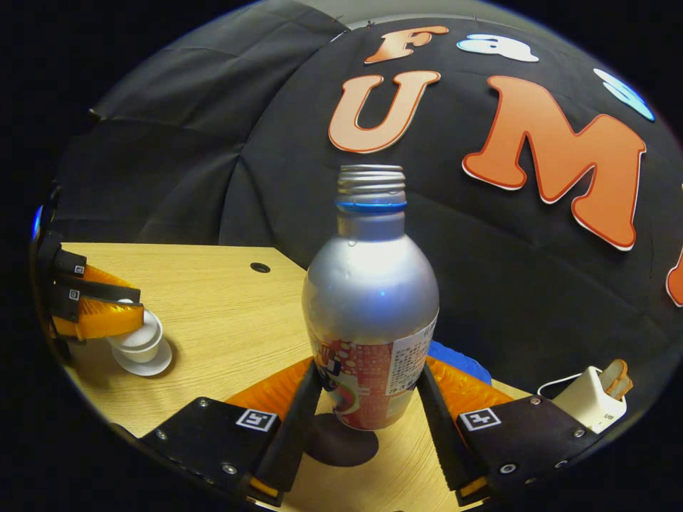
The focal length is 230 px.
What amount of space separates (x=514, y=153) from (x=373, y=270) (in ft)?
1.27

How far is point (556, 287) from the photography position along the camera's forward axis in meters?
0.25

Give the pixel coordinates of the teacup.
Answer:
(141, 347)

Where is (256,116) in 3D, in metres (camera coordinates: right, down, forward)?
(-0.320, -0.557, 0.625)

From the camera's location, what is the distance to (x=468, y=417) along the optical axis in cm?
5.5

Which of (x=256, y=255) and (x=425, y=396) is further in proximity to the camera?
(x=256, y=255)

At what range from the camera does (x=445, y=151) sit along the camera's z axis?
1.120 feet

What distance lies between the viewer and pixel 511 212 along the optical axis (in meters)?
0.29

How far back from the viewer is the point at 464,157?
0.32 meters

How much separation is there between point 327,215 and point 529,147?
0.46 metres

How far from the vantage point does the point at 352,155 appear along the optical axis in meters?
0.47

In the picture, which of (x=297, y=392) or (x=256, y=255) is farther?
(x=256, y=255)

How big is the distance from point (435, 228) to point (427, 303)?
339mm

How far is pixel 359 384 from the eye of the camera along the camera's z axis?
8.7 cm

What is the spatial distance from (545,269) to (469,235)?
15.4 cm

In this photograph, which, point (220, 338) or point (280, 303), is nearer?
point (220, 338)

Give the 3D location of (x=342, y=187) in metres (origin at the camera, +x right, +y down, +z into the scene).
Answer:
(0.000, -0.027, 0.077)

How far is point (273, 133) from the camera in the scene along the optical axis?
0.61 meters
